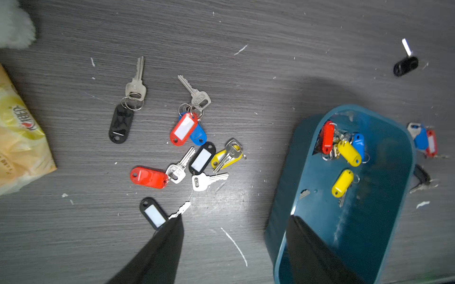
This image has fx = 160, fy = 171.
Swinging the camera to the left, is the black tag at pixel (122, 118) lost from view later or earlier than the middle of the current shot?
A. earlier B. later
B.
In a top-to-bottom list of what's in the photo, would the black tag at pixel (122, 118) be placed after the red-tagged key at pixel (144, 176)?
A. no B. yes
A.
